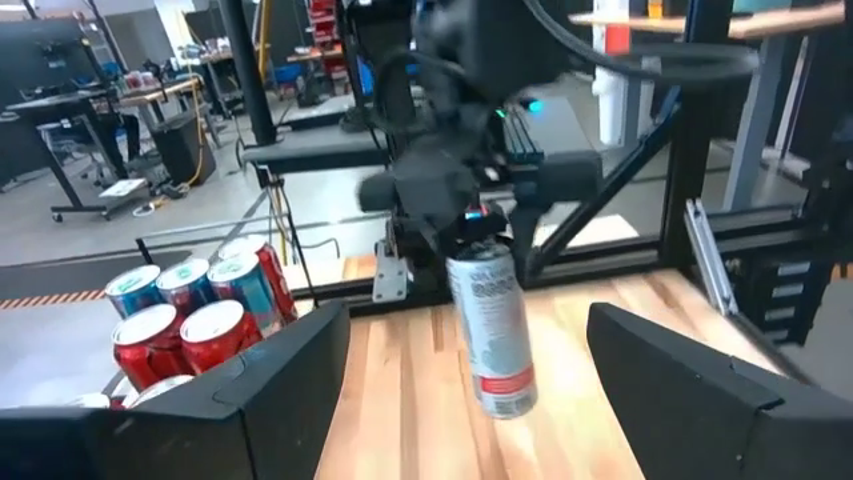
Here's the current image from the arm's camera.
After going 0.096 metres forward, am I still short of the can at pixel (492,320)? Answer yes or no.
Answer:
Yes
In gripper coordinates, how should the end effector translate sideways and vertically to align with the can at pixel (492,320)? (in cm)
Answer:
right by 3.8, down by 11.8
